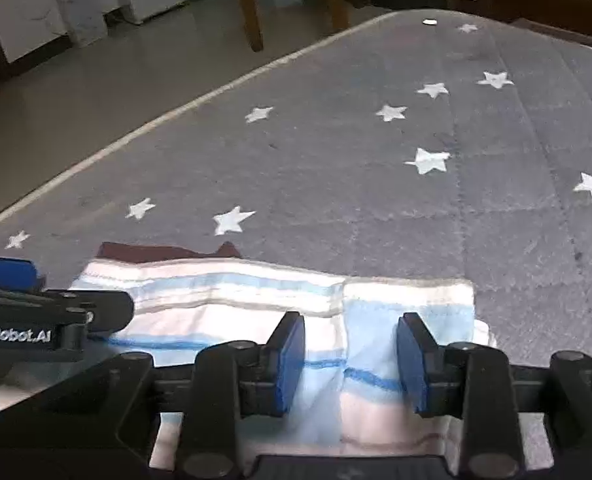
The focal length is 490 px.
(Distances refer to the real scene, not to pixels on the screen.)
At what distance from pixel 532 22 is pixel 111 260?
2.319m

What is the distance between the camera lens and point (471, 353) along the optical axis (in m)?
0.090

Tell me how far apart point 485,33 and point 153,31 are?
3.427 metres

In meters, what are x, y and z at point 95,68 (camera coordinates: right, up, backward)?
(-1.399, 1.134, -2.984)

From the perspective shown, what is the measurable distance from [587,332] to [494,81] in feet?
0.771

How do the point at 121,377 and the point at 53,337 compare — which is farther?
the point at 53,337

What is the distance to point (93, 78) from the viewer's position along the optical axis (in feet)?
9.327

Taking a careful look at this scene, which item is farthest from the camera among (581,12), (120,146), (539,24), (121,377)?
(539,24)

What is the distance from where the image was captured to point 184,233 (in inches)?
11.43

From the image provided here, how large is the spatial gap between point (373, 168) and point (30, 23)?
4373 millimetres

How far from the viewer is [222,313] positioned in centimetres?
18.8

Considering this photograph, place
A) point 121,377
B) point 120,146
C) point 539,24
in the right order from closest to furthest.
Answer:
point 121,377
point 120,146
point 539,24

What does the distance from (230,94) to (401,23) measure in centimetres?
20.1

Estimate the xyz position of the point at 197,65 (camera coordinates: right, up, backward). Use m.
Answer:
(-0.544, 0.926, -2.470)

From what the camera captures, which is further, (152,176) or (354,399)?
(152,176)

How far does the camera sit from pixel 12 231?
1.133ft

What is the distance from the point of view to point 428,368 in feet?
0.311

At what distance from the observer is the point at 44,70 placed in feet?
11.288

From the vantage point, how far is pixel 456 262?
223 mm

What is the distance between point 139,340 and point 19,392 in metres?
0.067

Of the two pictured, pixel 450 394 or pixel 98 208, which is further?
pixel 98 208

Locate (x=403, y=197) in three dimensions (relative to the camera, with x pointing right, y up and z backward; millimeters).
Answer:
(60, 24, -267)

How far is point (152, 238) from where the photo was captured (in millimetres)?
294
